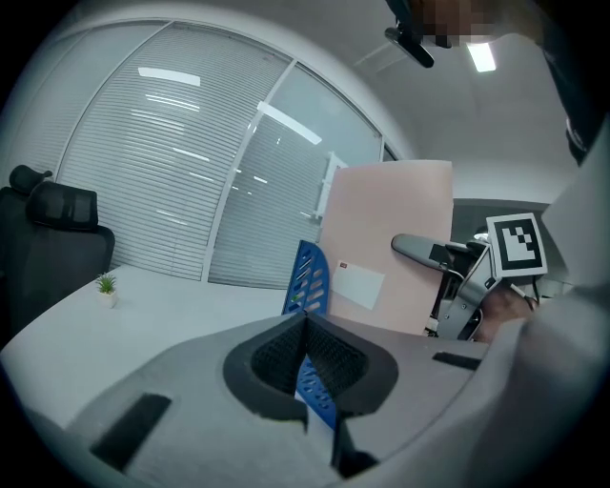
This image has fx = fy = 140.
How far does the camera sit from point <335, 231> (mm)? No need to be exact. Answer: About 281 millimeters.
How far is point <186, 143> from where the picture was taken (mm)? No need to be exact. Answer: About 482 millimeters.
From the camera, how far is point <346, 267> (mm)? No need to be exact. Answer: About 248 millimeters.
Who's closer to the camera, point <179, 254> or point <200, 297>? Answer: Point <200, 297>.
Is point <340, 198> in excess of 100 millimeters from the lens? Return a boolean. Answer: True
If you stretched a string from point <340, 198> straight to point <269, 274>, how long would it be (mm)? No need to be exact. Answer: About 649 millimeters.
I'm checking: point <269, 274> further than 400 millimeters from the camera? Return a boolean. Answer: True
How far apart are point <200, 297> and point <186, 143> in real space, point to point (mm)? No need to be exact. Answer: About 708 millimeters.
